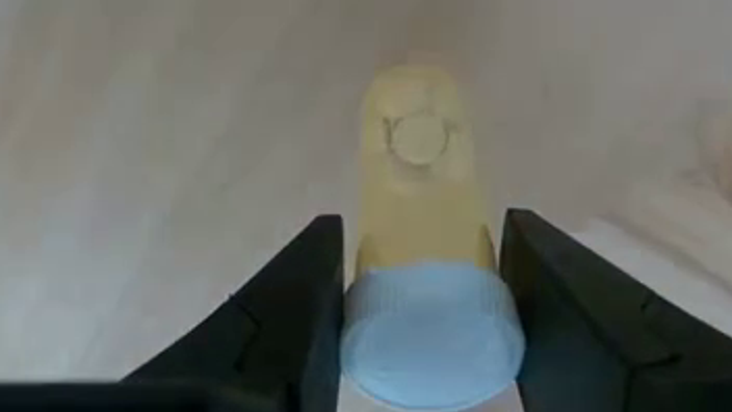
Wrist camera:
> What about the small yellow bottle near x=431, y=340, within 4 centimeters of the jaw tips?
yep
